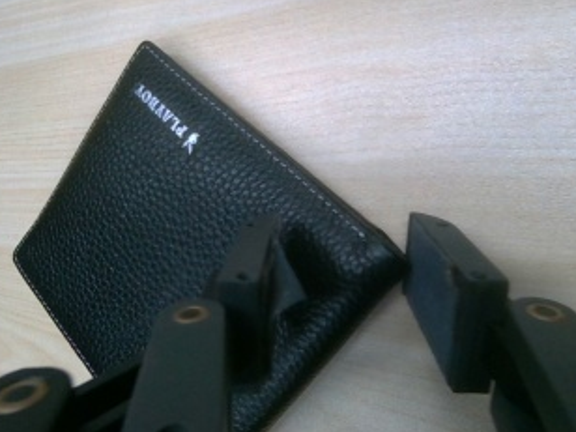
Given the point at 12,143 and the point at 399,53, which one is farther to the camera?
the point at 12,143

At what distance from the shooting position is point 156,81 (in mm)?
130

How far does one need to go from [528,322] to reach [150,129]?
0.395ft

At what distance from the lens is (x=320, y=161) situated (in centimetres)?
12.1

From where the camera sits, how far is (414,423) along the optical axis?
0.113 metres

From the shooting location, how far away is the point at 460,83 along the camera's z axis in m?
0.104

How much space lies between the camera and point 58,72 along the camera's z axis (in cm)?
17.7

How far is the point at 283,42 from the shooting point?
126 mm

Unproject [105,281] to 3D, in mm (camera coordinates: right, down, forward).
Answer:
(-63, 23, 145)

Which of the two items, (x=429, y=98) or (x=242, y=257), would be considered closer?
(x=242, y=257)

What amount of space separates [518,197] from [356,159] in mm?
44

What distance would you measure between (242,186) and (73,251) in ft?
0.281

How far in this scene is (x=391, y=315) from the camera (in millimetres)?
115

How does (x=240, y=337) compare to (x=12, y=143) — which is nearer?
(x=240, y=337)

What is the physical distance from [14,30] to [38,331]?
0.138m

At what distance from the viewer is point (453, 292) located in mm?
68

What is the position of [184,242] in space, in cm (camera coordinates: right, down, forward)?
(-2.9, 0.7, 11.5)

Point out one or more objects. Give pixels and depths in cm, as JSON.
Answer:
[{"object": "black leather wallet", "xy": [193, 238], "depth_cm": 11.2}]
